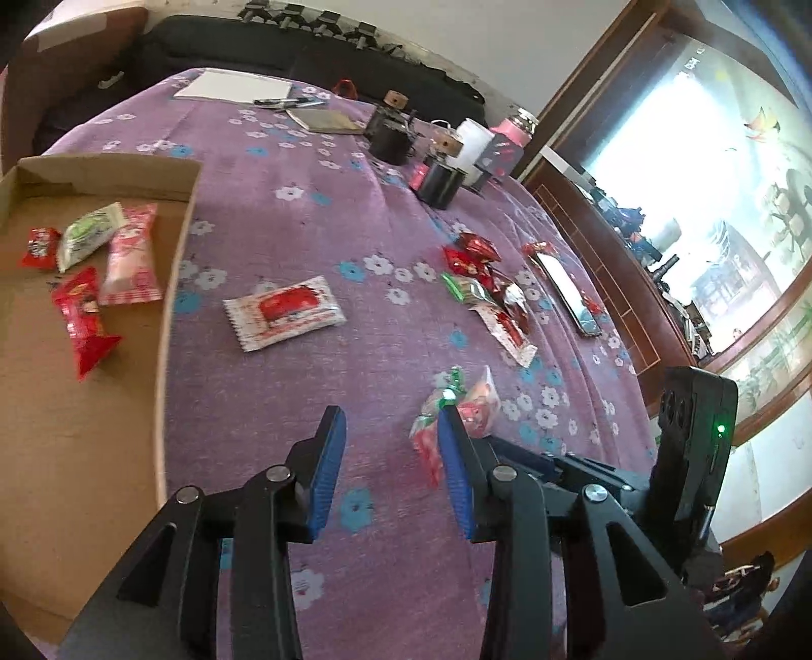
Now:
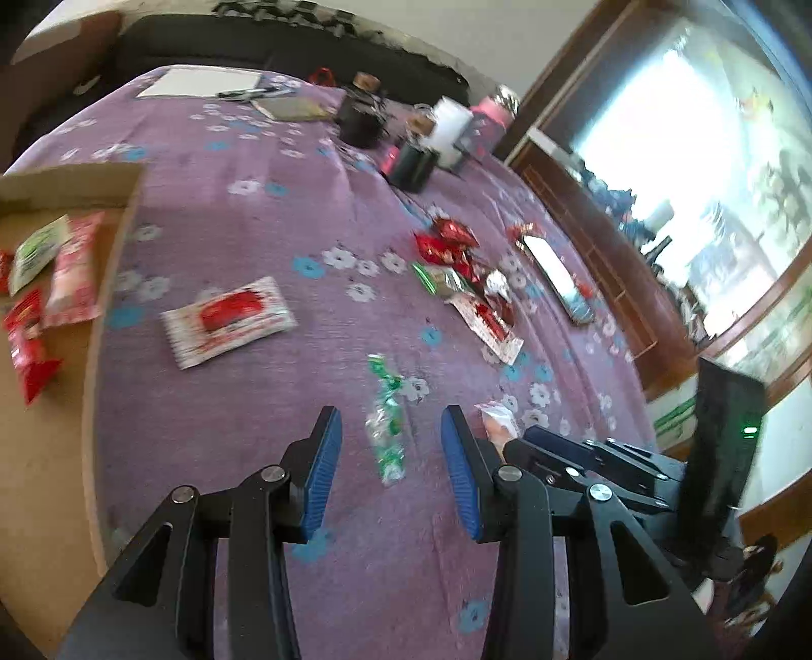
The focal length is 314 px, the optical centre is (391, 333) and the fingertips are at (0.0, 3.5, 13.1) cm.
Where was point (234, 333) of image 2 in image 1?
[291, 323]
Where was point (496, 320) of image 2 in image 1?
[514, 327]
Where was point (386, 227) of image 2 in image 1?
[418, 239]
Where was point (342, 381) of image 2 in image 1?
[384, 372]
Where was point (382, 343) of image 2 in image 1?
[418, 341]
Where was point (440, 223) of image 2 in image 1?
[466, 237]
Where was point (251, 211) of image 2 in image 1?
[297, 216]
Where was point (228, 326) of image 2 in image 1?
[285, 317]
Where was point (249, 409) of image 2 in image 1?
[304, 394]
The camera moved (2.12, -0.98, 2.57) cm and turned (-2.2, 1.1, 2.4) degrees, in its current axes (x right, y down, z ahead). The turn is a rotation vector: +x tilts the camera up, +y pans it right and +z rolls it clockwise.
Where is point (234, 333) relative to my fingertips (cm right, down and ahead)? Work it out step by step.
In image 1: (291, 323)
Lens distortion: too large to triangulate
Depth ≈ 15.3 cm
Right of the camera ≈ -8.4 cm
Down from the camera ≈ 0.0 cm
Offset = (right, down, depth) − fingertips = (-8.4, 0.0, 15.3) − (0.0, 3.5, 13.1) = (-8.4, -3.5, 2.2) cm
Between the fingers? no
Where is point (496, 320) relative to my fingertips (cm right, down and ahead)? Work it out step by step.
In image 1: (514, 327)
Lens distortion: too large to triangulate
Depth ≈ 26.4 cm
Right of the camera ≈ 9.2 cm
Down from the camera ≈ -1.1 cm
Offset = (right, down, depth) − fingertips = (9.2, -1.1, 26.4) − (0.0, 3.5, 13.1) = (9.2, -4.6, 13.3) cm
Between the fingers? no
